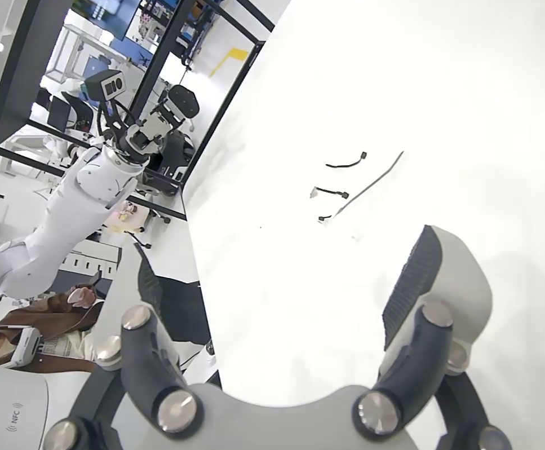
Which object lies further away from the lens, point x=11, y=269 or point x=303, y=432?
point x=11, y=269
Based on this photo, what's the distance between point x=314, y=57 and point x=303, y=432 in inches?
17.6 inches
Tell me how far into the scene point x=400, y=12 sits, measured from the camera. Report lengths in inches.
10.9 inches
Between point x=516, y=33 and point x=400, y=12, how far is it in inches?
5.8 inches
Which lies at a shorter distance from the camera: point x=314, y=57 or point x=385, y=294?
point x=385, y=294
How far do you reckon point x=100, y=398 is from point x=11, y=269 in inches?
27.5 inches
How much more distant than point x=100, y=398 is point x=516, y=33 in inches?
3.9 inches
